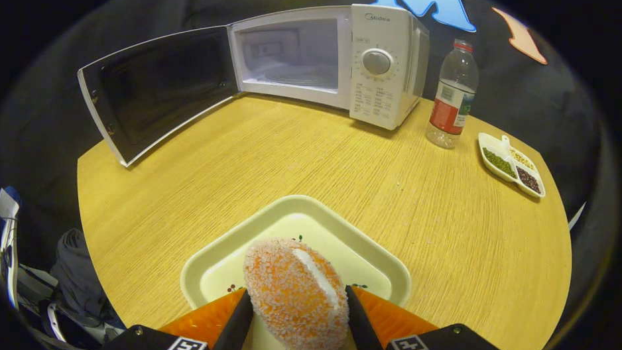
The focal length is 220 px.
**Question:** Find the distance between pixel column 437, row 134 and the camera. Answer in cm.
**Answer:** 30.5 centimeters

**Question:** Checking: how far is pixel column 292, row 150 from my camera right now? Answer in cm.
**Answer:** 29.3 centimeters

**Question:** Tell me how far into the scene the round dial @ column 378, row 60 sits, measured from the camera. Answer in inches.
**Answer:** 9.5 inches

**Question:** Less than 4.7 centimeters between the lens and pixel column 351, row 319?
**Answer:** no

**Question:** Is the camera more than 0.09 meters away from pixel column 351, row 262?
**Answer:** yes

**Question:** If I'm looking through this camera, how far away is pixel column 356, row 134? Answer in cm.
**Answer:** 32.9 centimeters

